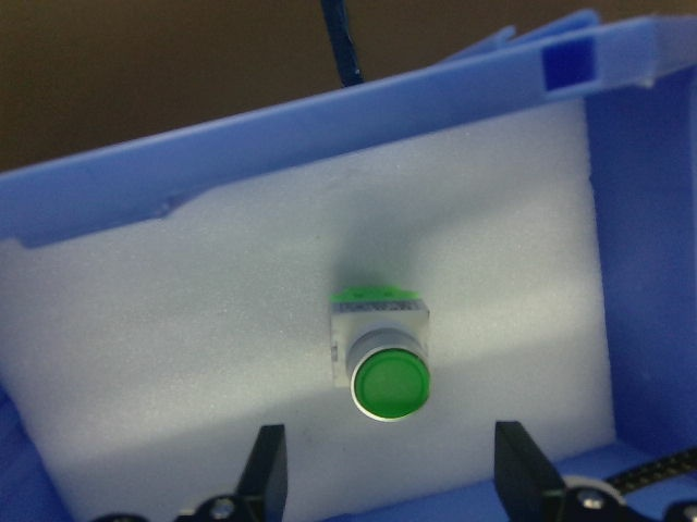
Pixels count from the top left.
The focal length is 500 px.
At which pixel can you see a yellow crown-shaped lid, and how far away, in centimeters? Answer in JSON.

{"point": null, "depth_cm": null}

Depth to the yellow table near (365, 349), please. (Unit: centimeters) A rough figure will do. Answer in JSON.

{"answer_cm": null}

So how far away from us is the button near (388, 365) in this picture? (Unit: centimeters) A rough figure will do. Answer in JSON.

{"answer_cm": 18}

